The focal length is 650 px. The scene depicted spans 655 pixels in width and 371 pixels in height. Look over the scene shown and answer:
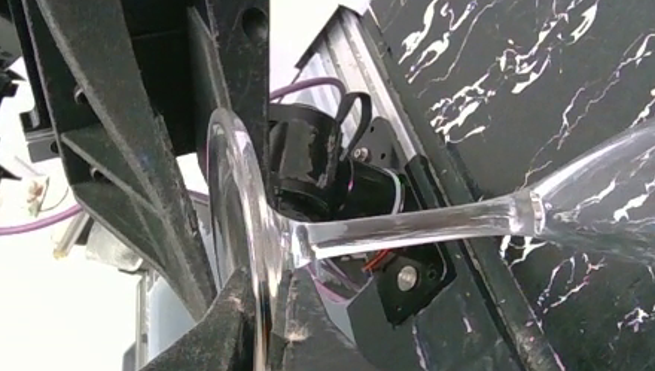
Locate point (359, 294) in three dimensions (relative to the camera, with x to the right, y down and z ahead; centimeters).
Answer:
(2.6, 9.2, 54.5)

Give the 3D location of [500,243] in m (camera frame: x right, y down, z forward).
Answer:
(0.115, 0.039, 0.433)

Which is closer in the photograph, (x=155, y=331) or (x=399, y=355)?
(x=399, y=355)

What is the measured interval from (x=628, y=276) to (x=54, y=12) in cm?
31.6

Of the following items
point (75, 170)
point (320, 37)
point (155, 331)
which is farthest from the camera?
point (155, 331)

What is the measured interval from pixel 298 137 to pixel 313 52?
339mm

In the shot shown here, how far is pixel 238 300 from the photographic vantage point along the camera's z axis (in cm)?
11.8

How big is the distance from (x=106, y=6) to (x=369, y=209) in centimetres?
36.3

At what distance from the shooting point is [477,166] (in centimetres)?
48.1

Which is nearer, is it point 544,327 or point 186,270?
point 186,270

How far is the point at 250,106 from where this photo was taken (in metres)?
0.177

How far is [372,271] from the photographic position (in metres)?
0.534

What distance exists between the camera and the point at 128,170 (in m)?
0.185

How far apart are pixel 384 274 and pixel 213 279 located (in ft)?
1.182

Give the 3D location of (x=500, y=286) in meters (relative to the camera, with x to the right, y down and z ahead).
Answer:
(0.113, 0.067, 0.425)

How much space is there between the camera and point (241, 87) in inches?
6.92

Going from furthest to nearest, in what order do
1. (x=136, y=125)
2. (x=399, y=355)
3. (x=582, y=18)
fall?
(x=399, y=355) > (x=582, y=18) > (x=136, y=125)

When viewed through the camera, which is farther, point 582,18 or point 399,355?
point 399,355

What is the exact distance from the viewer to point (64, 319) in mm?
2357

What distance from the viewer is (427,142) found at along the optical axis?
540 millimetres

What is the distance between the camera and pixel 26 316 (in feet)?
7.651

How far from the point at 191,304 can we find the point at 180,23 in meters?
0.078
